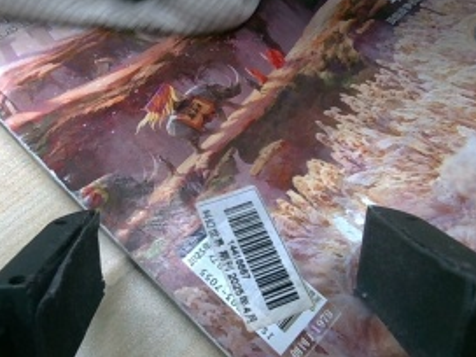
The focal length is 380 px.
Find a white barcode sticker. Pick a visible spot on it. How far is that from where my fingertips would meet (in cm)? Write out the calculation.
Where the fingertips would meet: at (233, 230), depth ≈ 11.4 cm
White barcode sticker: at (256, 265), depth ≈ 10.8 cm
Forward = object depth - fingertip depth = 10.8 - 11.4 = -0.6 cm
Right of the fingertips ≈ 0.6 cm
Down from the fingertips ≈ 1.0 cm
Total distance = √(forward² + right² + down²) = √((-0.6)² + 0.6² + 1.0²) = 1.3 cm
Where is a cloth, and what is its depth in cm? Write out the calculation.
Location: (181, 14)
Edges: (0, 14), (251, 14)
Size in pixels = 251 - 0 = 251 px
Physical size ≈ 10.3 cm
Distance from the camera = focal length · physical size / size in pixels = 380 · 10.3 / 251 = 15.6 cm
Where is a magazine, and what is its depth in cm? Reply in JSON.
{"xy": [385, 100], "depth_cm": 13.6}
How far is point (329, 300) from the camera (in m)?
0.104
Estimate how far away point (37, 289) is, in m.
0.064
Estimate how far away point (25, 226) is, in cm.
11.9
